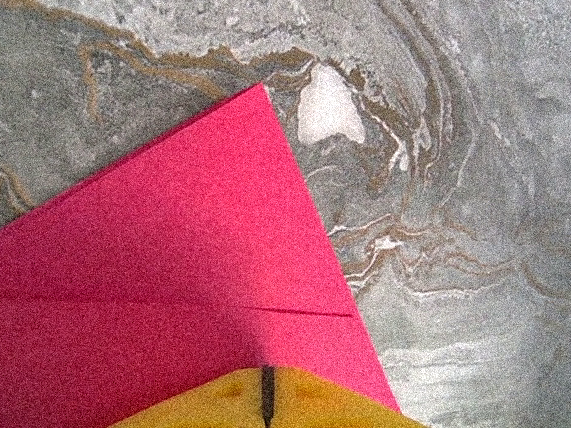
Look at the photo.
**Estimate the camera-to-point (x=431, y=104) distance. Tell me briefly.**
135 mm or so.

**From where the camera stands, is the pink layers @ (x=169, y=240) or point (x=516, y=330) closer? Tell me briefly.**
The pink layers @ (x=169, y=240).

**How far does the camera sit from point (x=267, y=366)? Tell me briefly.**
That's 88 mm.

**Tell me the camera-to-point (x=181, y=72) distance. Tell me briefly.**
Close to 84 mm.

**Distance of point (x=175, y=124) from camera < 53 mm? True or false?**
False.

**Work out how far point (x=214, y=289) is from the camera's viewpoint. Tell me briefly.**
Depth: 81 mm.

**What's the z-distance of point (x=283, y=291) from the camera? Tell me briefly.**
92 mm.

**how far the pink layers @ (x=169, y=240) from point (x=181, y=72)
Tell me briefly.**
Approximately 31 mm.

